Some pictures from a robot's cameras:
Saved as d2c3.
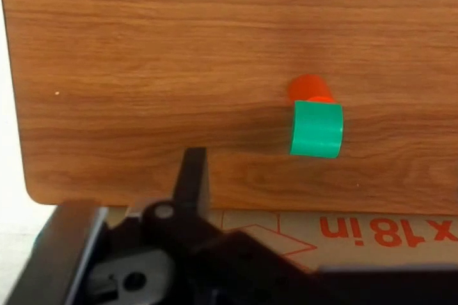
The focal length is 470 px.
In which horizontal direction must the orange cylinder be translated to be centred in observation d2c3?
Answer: Left.
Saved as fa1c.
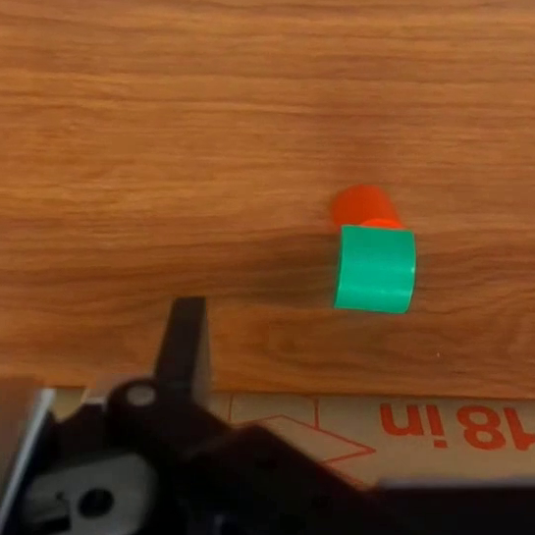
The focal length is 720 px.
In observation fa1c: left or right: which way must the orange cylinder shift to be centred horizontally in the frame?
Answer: Left.
